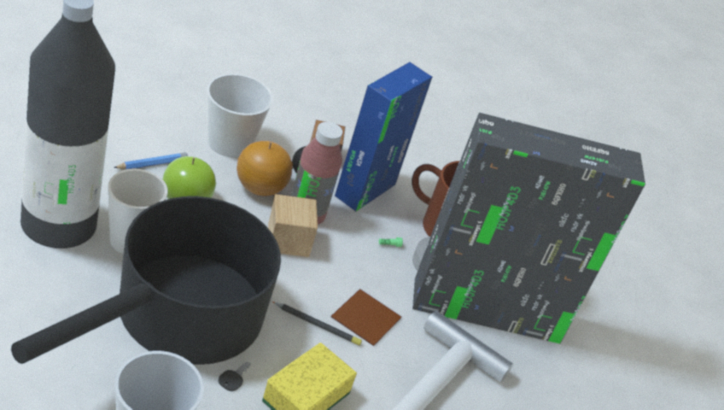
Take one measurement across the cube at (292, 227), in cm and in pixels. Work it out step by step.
True size ~ 6.9 cm
Endpoints: (289, 253), (296, 197)
Apparent size = sqrt((296 - 289)**2 + (253 - 197)**2) = 56 px
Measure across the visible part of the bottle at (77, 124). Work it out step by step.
True size ~ 8.6 cm
Endpoints: (25, 121), (108, 126)
Apparent size = sqrt((108 - 25)**2 + (126 - 121)**2) = 83 px
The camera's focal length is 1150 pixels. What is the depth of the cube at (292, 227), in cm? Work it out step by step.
Distance from the camera = focal length * true size / apparent size = 1150 * 6.9 / 56 = 141.7 cm
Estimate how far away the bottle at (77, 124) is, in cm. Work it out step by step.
Distance from the camera = focal length * true size / apparent size = 1150 * 8.6 / 83 = 119.2 cm
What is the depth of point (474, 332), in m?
1.382
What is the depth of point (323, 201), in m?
1.428
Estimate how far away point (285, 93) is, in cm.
164.6
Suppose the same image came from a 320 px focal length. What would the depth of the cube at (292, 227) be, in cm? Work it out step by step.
Distance from the camera = focal length * true size / apparent size = 320 * 6.9 / 56 = 39.4 cm
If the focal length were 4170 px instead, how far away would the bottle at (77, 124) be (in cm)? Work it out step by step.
Distance from the camera = focal length * true size / apparent size = 4170 * 8.6 / 83 = 432.1 cm
